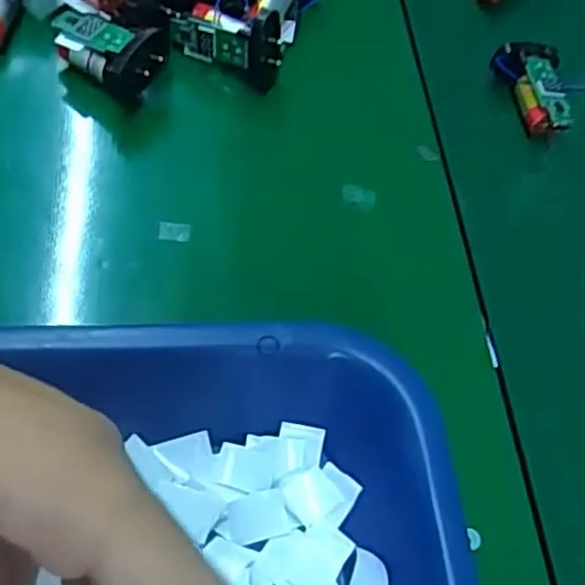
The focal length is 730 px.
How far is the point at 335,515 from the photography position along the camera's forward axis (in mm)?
235

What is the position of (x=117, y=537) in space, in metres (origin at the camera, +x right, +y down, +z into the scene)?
(-0.030, 0.042, 0.120)

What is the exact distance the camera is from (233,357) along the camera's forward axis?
234 mm

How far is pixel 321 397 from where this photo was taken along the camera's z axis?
0.24 metres

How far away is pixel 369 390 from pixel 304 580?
63 millimetres

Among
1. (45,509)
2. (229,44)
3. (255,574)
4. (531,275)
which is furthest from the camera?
(531,275)

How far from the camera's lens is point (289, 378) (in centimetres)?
23.9

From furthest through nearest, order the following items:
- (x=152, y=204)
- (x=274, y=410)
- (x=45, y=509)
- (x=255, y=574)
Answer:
(x=152, y=204) > (x=274, y=410) > (x=255, y=574) > (x=45, y=509)

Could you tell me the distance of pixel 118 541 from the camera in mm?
120

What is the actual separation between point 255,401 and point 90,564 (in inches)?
4.83

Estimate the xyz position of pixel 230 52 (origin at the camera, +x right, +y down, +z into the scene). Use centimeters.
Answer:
(-2.8, -10.7, 33.0)

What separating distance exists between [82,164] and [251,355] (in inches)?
16.97

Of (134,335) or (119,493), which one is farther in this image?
(134,335)

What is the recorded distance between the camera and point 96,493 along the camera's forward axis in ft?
0.39

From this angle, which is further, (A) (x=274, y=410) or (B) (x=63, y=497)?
(A) (x=274, y=410)

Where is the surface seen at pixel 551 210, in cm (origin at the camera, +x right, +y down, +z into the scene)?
(40.4, -12.6, 117.1)

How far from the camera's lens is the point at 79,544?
11.9cm

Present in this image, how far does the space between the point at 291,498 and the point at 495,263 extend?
893mm

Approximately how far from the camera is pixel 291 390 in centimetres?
24.0

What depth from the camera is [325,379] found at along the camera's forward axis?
0.783 ft

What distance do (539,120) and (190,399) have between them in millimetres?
218

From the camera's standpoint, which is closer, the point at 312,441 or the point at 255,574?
the point at 255,574
